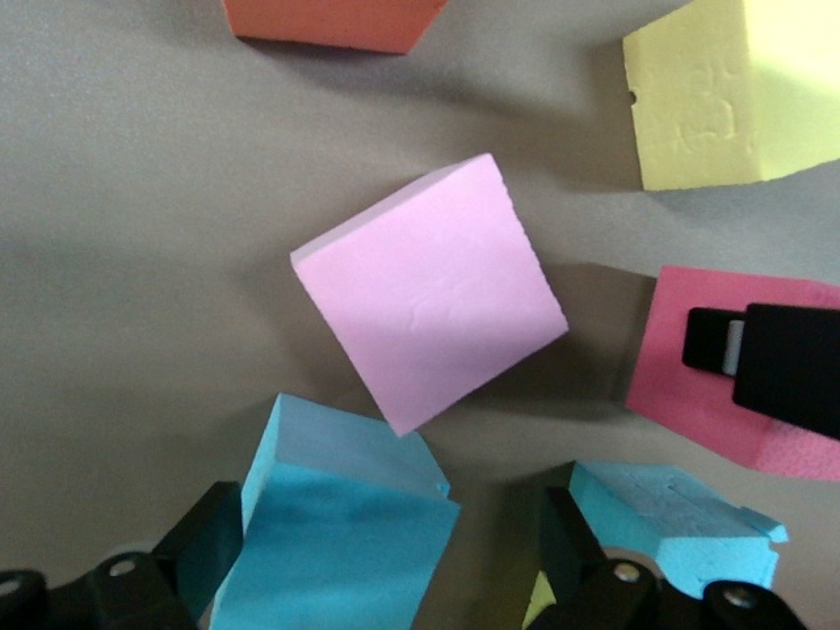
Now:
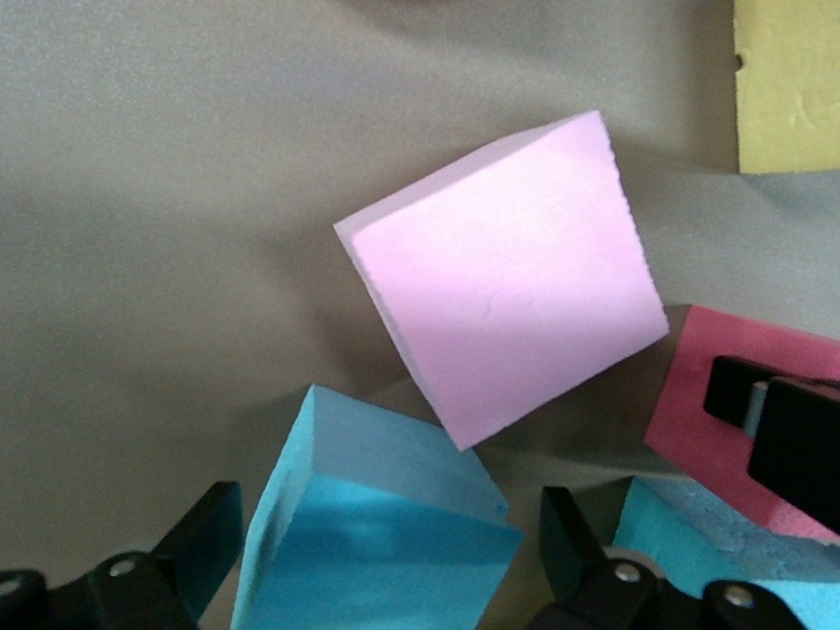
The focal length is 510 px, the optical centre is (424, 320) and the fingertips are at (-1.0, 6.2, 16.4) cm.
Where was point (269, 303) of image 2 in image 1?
[238, 324]
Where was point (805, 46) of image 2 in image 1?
[676, 86]
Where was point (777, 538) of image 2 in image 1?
[695, 504]
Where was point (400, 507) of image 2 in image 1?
[352, 487]
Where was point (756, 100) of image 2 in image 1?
[648, 129]
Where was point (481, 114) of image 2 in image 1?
[412, 153]
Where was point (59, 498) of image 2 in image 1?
[58, 503]
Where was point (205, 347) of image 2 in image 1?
[183, 365]
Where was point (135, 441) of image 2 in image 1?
[126, 450]
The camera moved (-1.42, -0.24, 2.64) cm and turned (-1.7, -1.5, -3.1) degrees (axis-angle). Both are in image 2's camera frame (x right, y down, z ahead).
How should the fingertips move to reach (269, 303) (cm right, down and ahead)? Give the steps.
Same point in image 1: (238, 324)
Lens distortion: small
Corrected for the turn = (238, 324) rotated by (1.7, 1.5, 3.1) degrees = (253, 299)
Parallax in x = 253 - 269 = -16 px
Pixels from centre = 253 - 424 = -171 px
Depth = (focal length · move right - pixels from centre · move ahead) / parallax = (510 · (-1.42) - (-171) · 2.64) / (-16) = (-724.2 - (-451.44)) / (-16) = -272.76 / (-16) = 17.0 cm
Right of the camera = (x - centre x) · depth / focal length = (269 - 424) · 17.0 / 510 = -5.2 cm
Down from the camera = (y - centre y) · depth / focal length = (303 - 320) · 17.0 / 510 = -0.6 cm
Offset = (right, down, depth) - fingertips = (-5.2, -0.6, 17.0) - (-1.0, 6.2, 16.4) = (-4.2, -6.8, 0.6) cm
Is that point where the fingertips would close? no
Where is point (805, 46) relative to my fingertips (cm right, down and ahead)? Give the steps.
Same point in image 1: (676, 86)
Lens distortion: small
Corrected for the turn = (676, 86) rotated by (1.7, 1.5, 3.1) degrees = (710, 79)
Parallax in x = 710 - 805 = -95 px
Pixels from centre = 710 - 424 = 286 px
Depth = (focal length · move right - pixels from centre · move ahead) / parallax = (510 · (-1.42) - 286 · 2.64) / (-95) = (-724.2 - 755.04) / (-95) = -1479.24 / (-95) = 15.6 cm
Right of the camera ≈ 11.8 cm
Down from the camera ≈ -8.5 cm
Offset = (right, down, depth) - fingertips = (11.8, -8.5, 15.6) - (-1.0, 6.2, 16.4) = (12.8, -14.7, -0.8) cm
Is that point where the fingertips would close? no
